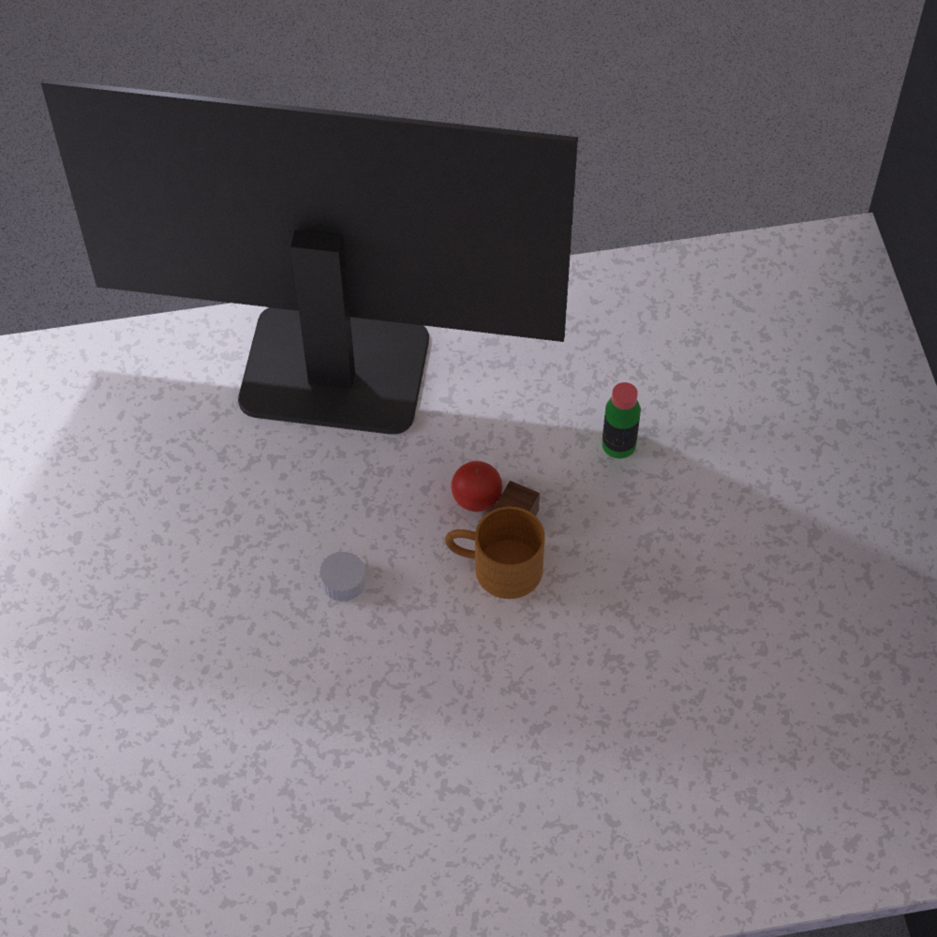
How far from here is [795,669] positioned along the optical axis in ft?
7.184

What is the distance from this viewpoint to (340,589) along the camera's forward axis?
2218 millimetres

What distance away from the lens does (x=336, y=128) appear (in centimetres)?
202.1

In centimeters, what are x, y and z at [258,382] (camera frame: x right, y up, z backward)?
(-26.1, 10.6, -239.0)

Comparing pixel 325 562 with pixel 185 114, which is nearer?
pixel 185 114

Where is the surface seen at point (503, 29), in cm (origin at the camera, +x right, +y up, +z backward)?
(7.1, 88.2, -386.8)

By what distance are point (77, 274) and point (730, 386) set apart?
61.90 inches

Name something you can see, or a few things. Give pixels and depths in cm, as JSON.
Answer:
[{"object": "bottle", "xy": [621, 422], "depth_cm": 227.4}, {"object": "cap", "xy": [342, 576], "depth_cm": 222.7}]

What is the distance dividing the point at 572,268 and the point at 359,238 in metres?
0.415

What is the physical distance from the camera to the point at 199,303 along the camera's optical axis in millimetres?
3506

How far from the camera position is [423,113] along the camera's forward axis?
3.748m

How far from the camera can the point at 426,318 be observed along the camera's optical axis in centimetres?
228.1

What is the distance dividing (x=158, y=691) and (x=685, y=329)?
2.636 feet

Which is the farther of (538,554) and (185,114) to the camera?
(538,554)

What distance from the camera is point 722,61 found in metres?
3.819

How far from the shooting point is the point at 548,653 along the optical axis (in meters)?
2.201

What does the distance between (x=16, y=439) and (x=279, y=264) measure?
1.344 ft

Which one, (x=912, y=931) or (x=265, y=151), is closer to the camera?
(x=265, y=151)
